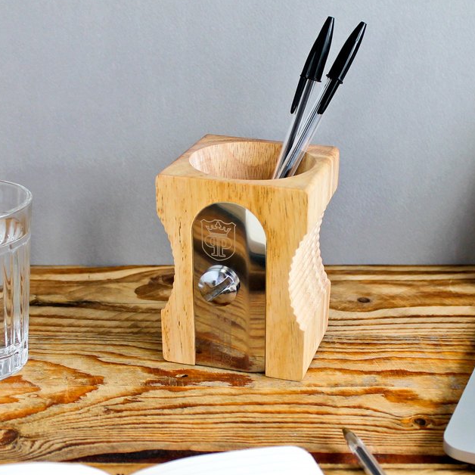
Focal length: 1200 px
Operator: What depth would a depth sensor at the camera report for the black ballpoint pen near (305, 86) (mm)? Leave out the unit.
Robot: 597
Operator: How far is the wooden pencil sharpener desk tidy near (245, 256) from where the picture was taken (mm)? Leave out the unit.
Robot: 574
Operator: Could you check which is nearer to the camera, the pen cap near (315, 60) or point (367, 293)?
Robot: pen cap near (315, 60)
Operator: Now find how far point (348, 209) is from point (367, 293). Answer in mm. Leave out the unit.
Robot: 53
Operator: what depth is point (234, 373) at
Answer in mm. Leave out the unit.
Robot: 598
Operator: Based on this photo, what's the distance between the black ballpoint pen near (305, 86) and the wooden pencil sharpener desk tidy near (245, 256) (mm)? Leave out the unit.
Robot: 93
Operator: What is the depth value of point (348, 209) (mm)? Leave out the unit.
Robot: 701
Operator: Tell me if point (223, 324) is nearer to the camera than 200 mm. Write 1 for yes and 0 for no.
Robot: 0
